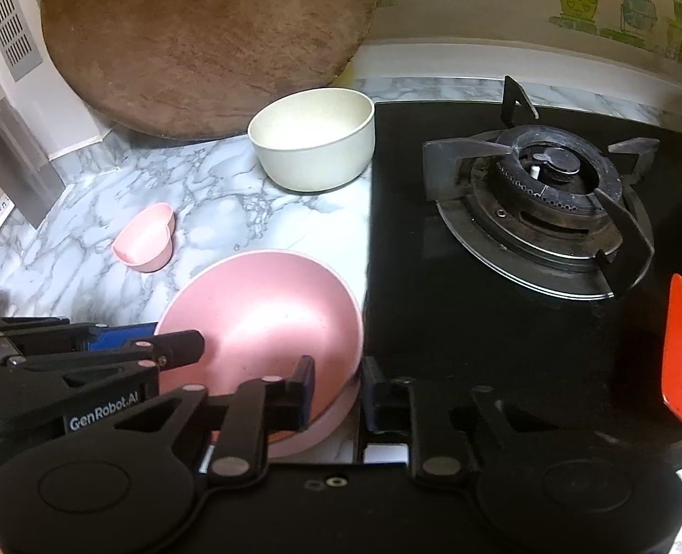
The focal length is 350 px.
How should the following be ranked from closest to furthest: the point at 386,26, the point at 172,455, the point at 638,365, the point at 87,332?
the point at 172,455 < the point at 87,332 < the point at 638,365 < the point at 386,26

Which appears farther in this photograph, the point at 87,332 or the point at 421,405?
the point at 87,332

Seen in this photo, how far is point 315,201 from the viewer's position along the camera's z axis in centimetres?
30.4

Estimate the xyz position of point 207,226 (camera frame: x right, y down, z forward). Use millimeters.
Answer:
(-120, -45, 306)

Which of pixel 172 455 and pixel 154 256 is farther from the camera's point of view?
pixel 154 256

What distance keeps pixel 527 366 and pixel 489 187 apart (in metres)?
0.14

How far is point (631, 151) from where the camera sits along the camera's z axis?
21.4 centimetres

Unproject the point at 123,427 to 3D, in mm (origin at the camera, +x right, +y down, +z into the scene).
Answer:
(-49, 34, 65)

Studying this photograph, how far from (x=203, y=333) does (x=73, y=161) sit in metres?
0.43

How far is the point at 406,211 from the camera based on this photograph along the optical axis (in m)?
0.27

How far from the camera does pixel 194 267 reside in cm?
27.9

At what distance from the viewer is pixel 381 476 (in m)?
0.06

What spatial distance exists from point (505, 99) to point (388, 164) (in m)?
0.14

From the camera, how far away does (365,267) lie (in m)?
0.25

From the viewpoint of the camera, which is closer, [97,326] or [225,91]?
[97,326]

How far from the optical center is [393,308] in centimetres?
22.4

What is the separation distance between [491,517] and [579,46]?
0.56 metres

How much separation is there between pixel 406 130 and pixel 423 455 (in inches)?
13.44

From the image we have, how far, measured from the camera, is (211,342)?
7.45 inches

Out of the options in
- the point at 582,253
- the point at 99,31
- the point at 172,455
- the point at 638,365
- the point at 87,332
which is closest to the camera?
the point at 172,455

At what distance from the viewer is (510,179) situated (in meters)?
0.23

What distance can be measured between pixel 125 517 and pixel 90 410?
6.2 cm

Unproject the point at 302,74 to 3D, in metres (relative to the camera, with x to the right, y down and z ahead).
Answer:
(-0.041, -0.215, 0.338)
